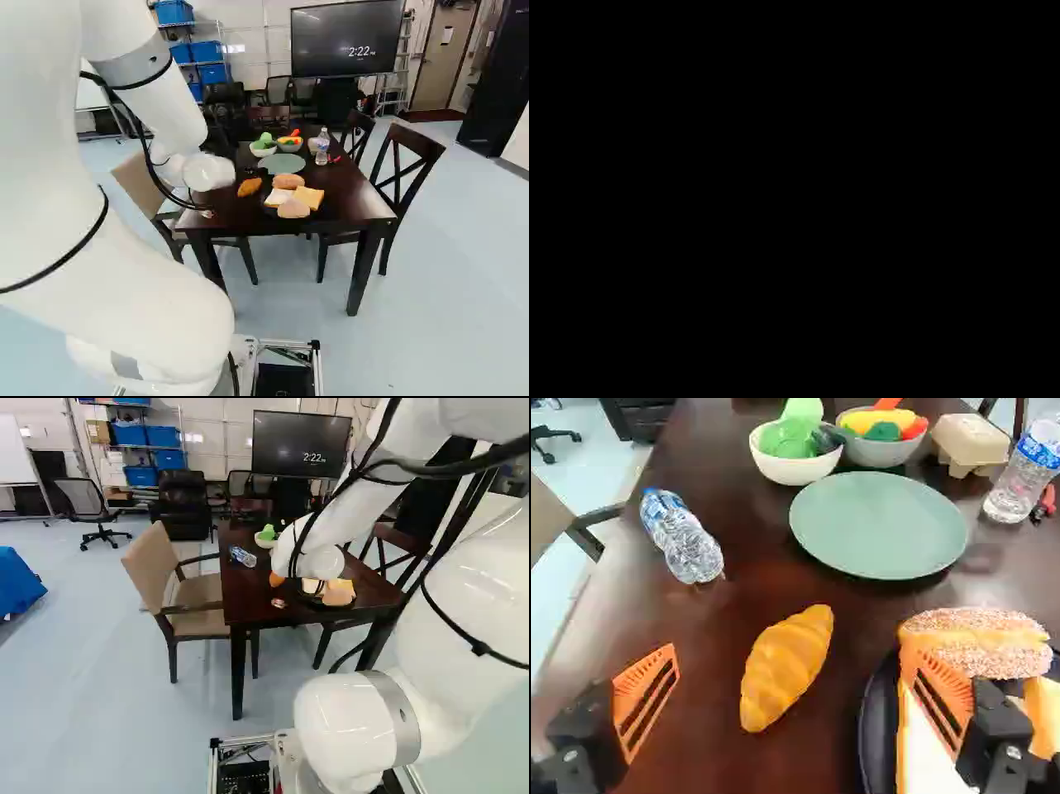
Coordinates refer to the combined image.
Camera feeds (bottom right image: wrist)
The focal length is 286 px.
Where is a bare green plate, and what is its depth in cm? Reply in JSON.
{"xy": [879, 525], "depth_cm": 42.4}
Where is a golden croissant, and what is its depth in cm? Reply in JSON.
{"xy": [785, 670], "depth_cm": 24.4}
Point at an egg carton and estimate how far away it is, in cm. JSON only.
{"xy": [970, 442], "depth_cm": 47.9}
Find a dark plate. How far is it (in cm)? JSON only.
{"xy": [877, 774], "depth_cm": 22.1}
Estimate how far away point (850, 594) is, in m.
0.349
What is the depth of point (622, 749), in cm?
11.5
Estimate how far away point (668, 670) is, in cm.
16.8
